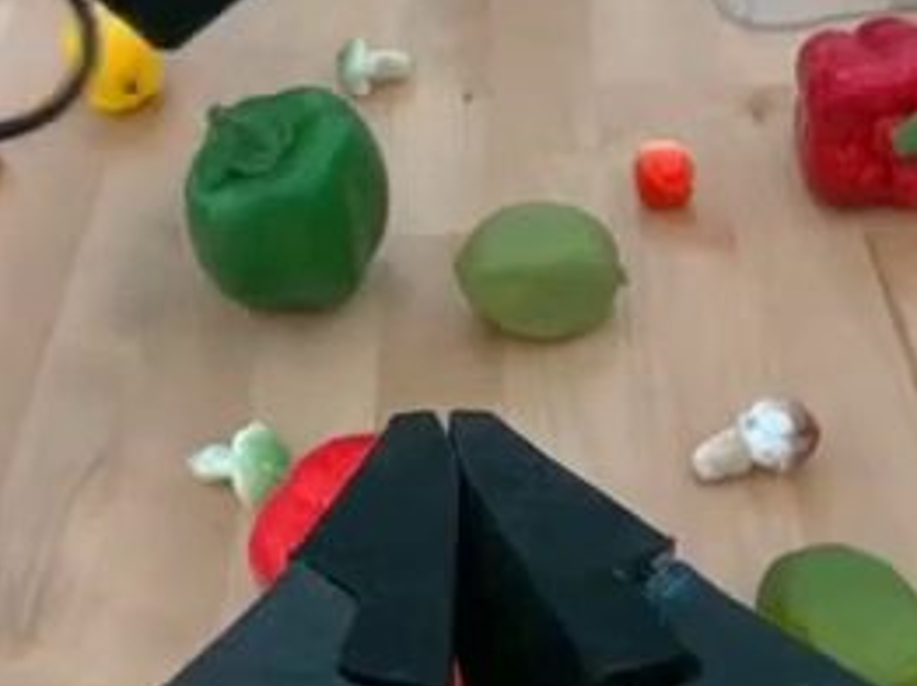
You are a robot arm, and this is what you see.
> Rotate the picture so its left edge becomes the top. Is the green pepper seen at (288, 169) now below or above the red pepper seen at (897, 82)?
Above.
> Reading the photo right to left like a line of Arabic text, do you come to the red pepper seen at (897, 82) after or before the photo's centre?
Before.
